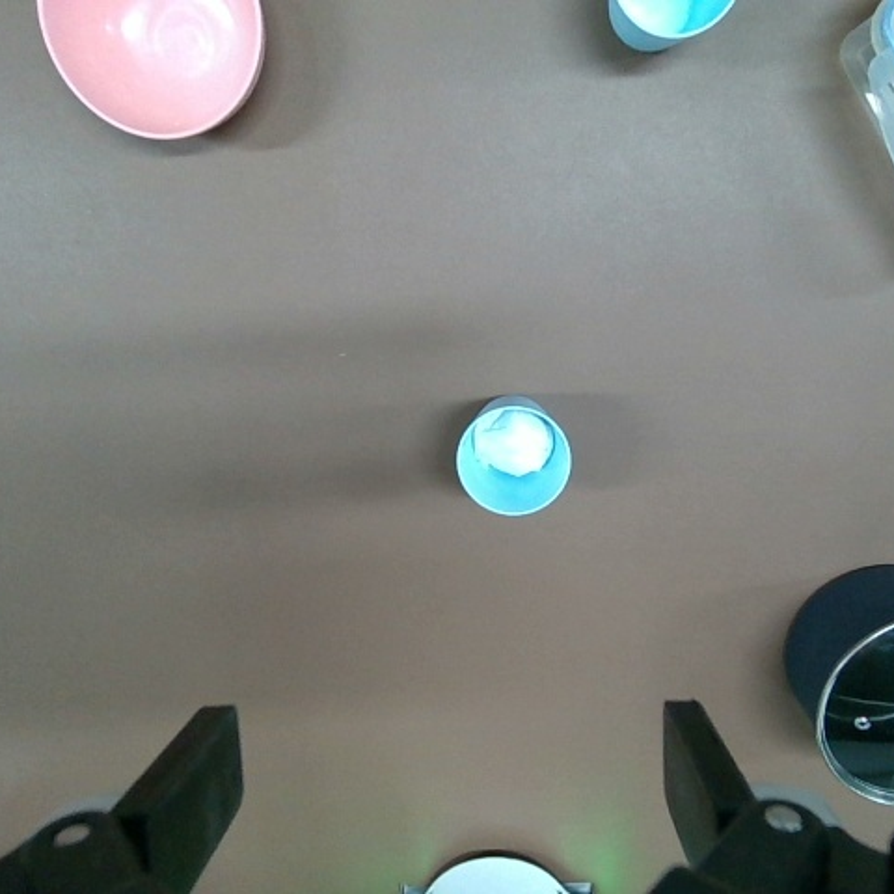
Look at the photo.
Prompt: Fingertips to the pale blue cup seen at (639, 32): how far? Measure in mm.
Response: 432 millimeters

Prompt: For the next grasp on the sky-blue cup seen at (507, 494), shift left or shift right?
Response: right

Prompt: How far ahead along the tool axis is the sky-blue cup seen at (507, 494) from the TCP? Measure in mm.
Response: 367 millimeters

